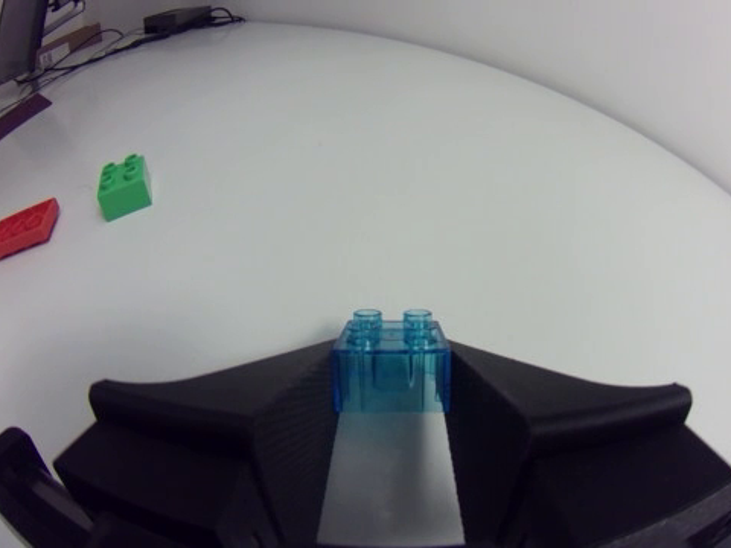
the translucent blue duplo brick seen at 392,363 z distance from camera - 3.9 in.
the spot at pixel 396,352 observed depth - 4.0 in.
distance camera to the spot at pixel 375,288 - 5.9 in.
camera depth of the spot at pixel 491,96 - 13.5 in.
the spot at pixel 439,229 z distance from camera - 7.0 in.
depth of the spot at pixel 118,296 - 5.3 in.
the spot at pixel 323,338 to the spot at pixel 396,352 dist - 1.6 in.
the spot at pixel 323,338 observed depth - 5.2 in.
